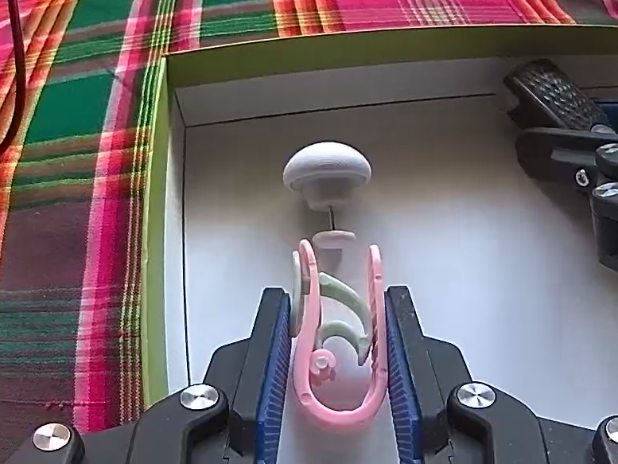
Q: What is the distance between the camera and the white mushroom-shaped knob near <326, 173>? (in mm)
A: Roughly 139 millimetres.
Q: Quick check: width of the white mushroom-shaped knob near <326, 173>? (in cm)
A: Roughly 2.0 centimetres.
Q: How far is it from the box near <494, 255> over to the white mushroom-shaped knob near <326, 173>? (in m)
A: Roughly 0.059 metres.
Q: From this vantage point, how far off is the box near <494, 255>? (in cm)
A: Roughly 14.7 centimetres.
